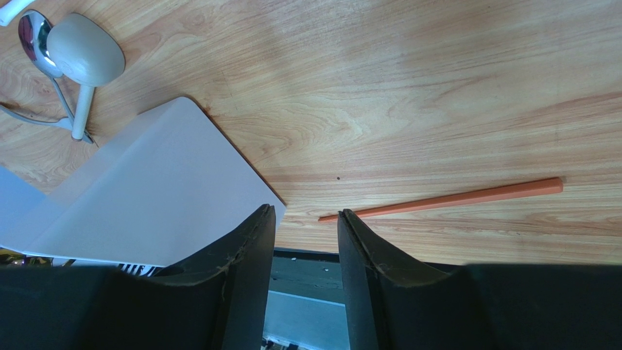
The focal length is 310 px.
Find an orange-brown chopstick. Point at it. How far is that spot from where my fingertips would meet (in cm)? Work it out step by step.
Where the fingertips would meet: at (305, 210), depth: about 14.9 cm
Orange-brown chopstick: at (549, 186), depth: about 17.5 cm
Forward = object depth - fingertip depth = 17.5 - 14.9 = 2.6 cm
Right of the fingertips: about 13.7 cm
Down from the fingertips: about -1.0 cm
Distance = sqrt(forward^2 + right^2 + down^2) = sqrt(2.6^2 + 13.7^2 + (-1.0)^2) = 14.0 cm
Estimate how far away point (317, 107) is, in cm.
20.0
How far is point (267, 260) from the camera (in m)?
0.118
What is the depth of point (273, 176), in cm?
27.9
